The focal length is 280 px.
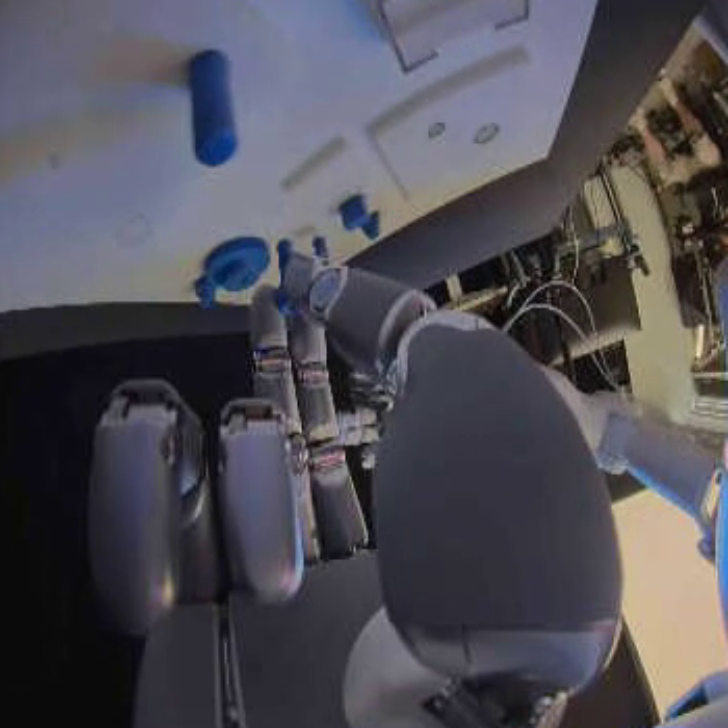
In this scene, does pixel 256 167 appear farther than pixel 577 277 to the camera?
No

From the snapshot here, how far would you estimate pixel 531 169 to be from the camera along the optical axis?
27.2cm

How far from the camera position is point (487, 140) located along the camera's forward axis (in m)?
0.196

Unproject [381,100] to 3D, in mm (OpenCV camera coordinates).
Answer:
(10, -128, 142)

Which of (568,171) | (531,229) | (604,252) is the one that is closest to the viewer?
(568,171)

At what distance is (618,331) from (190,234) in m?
1.726

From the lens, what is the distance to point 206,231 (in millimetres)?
186

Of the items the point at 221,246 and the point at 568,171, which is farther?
the point at 568,171

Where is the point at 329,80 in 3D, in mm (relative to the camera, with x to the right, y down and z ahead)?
(-18, -119, 118)

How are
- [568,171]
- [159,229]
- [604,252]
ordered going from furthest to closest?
[604,252] → [568,171] → [159,229]

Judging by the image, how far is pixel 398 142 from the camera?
17.5 cm

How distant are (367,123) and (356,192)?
0.212 feet

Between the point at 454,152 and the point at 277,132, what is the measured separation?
0.145 meters

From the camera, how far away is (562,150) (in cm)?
23.9

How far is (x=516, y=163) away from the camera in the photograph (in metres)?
0.247

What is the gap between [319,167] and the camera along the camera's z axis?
0.179 m

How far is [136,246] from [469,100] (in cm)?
24.0

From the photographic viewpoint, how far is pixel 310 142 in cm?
15.5

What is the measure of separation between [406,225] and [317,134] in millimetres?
196

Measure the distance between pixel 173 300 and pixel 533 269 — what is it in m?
0.919

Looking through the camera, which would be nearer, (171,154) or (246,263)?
(171,154)

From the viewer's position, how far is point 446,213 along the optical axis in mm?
329

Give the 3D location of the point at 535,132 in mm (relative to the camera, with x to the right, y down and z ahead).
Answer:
(156, -176, 198)
